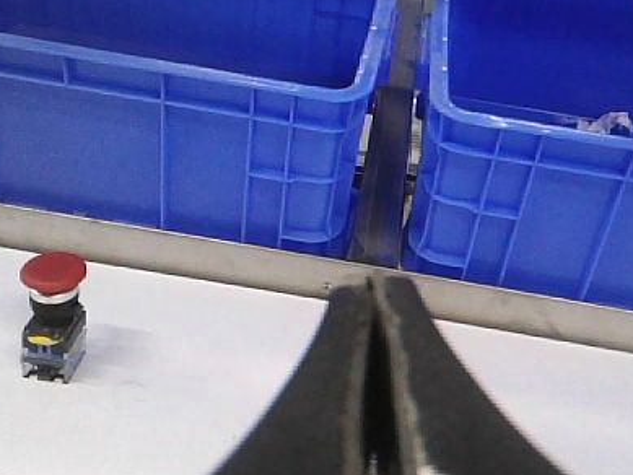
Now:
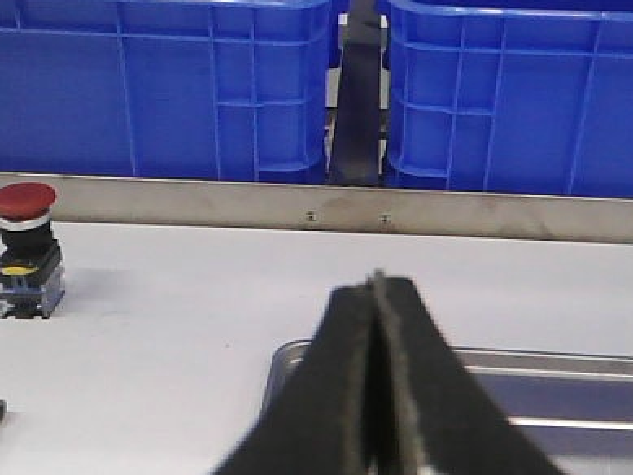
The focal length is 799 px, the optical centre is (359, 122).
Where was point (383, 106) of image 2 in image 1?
[411, 168]
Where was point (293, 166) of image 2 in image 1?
[316, 237]
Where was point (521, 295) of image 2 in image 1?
[522, 405]
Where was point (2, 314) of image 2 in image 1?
[24, 373]
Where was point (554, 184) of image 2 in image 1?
[568, 286]
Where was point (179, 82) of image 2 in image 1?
[215, 149]
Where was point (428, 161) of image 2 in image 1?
[448, 249]
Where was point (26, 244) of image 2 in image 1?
[54, 315]
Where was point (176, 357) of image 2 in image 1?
[185, 443]
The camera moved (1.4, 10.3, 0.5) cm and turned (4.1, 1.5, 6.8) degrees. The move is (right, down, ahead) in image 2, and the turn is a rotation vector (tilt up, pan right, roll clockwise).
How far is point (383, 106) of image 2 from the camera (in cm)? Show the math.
Match in image 1: (411, 168)
Lens distortion: small
Without the rotation = (411, 168) rotated by (-4.1, -1.5, -6.8) degrees = (399, 220)
Disparity in y = 220 - 106 = 114 px
Pixels from centre = 220 - 122 = 98 px
Depth = (focal length * move down - pixels from centre * move ahead) / disparity = (799 * 10.3 - 98 * 0.5) / 114 = (8229.7 - 49) / 114 = 8180.7 / 114 = 71.8 cm
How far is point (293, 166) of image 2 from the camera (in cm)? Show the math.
Match in image 1: (316, 237)
Lens distortion: small
Without the rotation = (316, 237) rotated by (-4.1, -1.5, -6.8) degrees = (312, 302)
Disparity in y = 302 - 166 = 136 px
Pixels from centre = 302 - 122 = 180 px
Depth = (focal length * move down - pixels from centre * move ahead) / disparity = (799 * 10.3 - 180 * 0.5) / 136 = (8229.7 - 90) / 136 = 8139.7 / 136 = 59.9 cm
